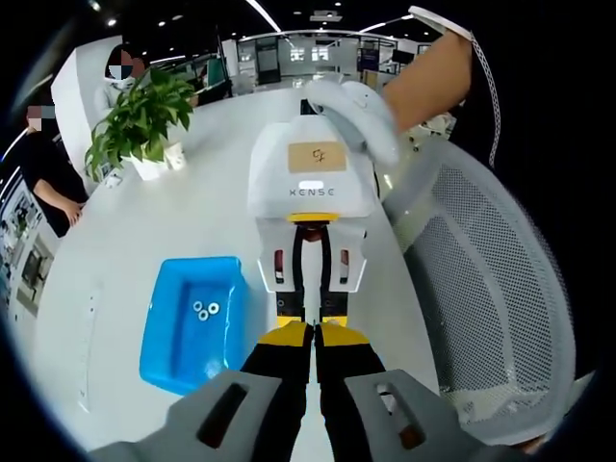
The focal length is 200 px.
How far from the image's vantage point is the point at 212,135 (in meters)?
0.66

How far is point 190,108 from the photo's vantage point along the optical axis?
17.89 inches

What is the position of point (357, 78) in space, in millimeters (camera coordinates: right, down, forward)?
(1196, -4018, 4123)

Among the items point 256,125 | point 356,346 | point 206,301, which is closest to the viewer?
point 356,346

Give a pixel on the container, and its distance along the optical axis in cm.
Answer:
(182, 326), 20.9 cm

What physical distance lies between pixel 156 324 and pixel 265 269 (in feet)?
0.58

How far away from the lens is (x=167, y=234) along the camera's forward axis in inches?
12.69

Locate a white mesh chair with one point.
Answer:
[480, 269]

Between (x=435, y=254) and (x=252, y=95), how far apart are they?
1538 millimetres

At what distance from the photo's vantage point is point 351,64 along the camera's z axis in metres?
3.83

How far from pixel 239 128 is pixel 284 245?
28.10 inches

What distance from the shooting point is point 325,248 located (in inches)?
6.15

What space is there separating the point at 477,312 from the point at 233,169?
0.55 meters

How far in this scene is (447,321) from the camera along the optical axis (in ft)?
0.68

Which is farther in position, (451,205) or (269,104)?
(269,104)

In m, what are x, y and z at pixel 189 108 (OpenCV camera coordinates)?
(-0.371, -0.372, 0.446)

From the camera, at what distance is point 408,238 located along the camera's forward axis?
319 mm

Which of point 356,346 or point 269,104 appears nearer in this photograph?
point 356,346

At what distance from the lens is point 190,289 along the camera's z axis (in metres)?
0.25
